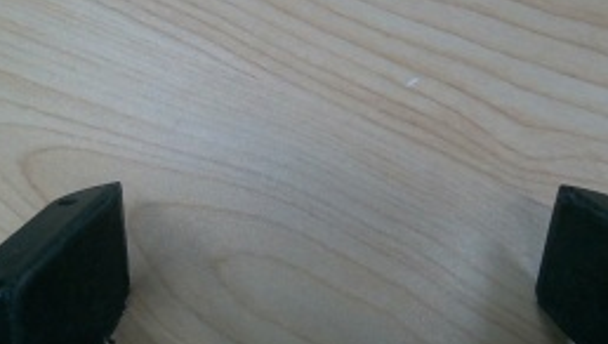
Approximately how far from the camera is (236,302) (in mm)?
102

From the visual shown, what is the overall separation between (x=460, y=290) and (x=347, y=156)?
0.04m

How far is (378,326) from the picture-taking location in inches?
3.97

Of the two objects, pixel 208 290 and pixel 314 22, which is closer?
pixel 208 290

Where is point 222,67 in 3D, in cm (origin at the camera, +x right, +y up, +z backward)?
(-2.1, 2.7, -13.0)

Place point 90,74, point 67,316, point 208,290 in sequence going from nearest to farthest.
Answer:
point 67,316
point 208,290
point 90,74

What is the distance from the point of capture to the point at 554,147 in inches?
4.82

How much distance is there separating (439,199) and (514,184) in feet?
0.06

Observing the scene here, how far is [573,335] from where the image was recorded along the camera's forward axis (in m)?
0.09

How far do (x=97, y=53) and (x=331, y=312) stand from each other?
0.290 feet

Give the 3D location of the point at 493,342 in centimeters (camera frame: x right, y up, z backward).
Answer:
(3.7, -3.3, -10.0)

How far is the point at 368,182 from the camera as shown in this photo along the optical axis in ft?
0.38

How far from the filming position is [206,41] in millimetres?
134

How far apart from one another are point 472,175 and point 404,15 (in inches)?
1.97

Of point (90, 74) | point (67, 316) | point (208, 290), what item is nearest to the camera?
point (67, 316)

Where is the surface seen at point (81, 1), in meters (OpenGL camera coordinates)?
(-0.062, 0.047, -0.140)

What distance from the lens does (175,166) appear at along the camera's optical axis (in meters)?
0.12

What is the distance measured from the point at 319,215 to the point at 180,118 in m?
0.04

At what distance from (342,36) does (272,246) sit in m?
0.06

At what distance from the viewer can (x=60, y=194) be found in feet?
0.36

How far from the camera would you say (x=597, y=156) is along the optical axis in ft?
0.40

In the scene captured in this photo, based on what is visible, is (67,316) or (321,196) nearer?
(67,316)
